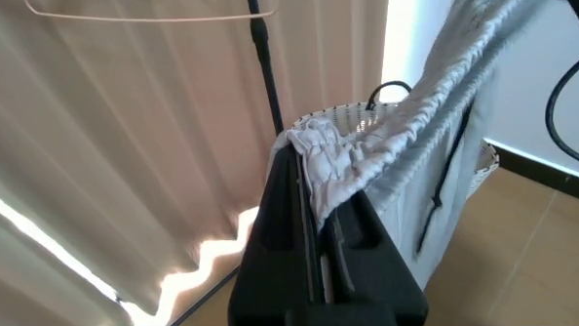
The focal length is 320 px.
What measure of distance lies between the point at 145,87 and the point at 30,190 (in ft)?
1.043

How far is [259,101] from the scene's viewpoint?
1012 mm

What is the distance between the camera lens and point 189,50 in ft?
2.549

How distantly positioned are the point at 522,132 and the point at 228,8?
1.174 metres

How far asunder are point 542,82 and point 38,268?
1596 millimetres

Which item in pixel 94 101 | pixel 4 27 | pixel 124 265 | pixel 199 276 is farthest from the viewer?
pixel 199 276

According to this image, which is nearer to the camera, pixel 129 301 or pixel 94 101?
pixel 94 101

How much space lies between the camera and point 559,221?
45.04 inches

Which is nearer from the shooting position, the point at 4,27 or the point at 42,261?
the point at 4,27

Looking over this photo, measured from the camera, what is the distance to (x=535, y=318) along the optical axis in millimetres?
936

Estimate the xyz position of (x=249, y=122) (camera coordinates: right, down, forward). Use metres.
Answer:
(-0.131, -0.130, 1.016)

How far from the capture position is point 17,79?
21.85 inches

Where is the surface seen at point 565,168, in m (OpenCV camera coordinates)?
(1.019, 0.020, 1.192)

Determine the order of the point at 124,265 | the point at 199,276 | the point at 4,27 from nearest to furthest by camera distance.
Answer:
the point at 4,27 < the point at 124,265 < the point at 199,276

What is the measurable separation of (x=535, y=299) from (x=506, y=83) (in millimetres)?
741

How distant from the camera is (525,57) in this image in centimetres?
109.9

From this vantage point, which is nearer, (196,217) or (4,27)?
(4,27)

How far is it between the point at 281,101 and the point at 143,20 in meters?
0.509

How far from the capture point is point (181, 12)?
2.377 ft

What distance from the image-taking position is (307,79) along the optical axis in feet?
3.681

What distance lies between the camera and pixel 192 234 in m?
1.071

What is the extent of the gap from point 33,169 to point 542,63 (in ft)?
4.851

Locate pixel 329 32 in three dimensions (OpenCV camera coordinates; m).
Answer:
(0.136, -0.448, 1.101)
